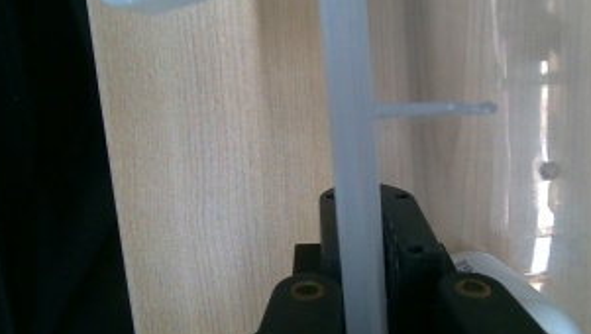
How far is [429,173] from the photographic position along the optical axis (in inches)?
5.86

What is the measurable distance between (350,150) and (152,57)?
4.64 inches

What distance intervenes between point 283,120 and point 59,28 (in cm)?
11.6

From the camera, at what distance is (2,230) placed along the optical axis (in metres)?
0.189

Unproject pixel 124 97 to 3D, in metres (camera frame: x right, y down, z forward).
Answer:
(-0.061, -0.025, 0.158)

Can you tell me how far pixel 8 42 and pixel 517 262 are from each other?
8.55 inches

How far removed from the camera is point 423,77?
0.146m

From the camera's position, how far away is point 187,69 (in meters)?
0.155

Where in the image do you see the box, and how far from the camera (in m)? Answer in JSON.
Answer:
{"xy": [344, 71], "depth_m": 0.057}

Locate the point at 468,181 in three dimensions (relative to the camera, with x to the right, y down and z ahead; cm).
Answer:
(6.2, 0.5, 14.8)

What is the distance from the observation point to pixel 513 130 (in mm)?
145

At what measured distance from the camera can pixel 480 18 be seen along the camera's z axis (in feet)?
0.469

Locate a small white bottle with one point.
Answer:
[525,297]

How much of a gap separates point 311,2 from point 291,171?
5.9cm

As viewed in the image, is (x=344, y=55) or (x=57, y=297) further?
(x=57, y=297)

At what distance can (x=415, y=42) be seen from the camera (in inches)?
5.73

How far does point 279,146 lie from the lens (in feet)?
0.505

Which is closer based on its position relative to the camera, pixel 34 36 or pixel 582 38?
pixel 582 38

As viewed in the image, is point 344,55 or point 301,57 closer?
point 344,55
